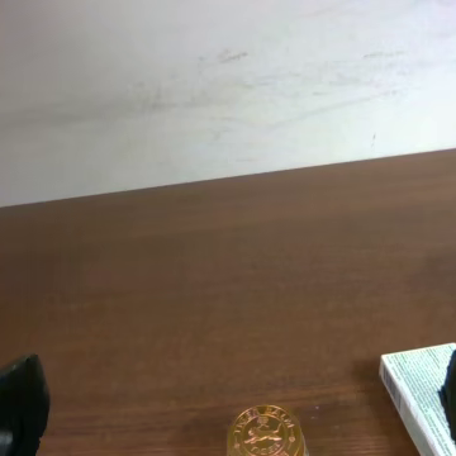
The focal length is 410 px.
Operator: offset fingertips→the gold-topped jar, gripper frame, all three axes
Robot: Right by 0.9 cm, down by 11.0 cm, forward by 7.0 cm.
